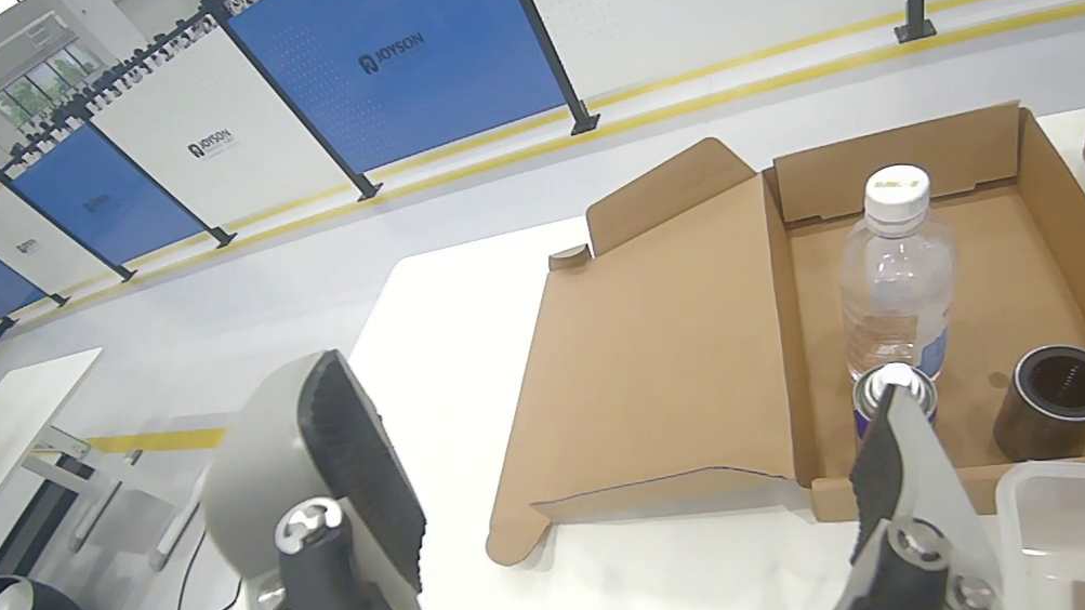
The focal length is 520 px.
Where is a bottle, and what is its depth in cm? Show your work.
Pixel: (899, 253)
Endpoints: (841, 272), (954, 272)
Apparent span = 954 − 841 = 113 px
Physical span ≈ 6.0 cm
Depth = focal length × physical span ÷ apparent span = 520 × 6.0 ÷ 113 = 27.6 cm
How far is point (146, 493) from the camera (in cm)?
199.0
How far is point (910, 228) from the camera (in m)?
0.267
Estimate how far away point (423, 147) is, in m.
2.907
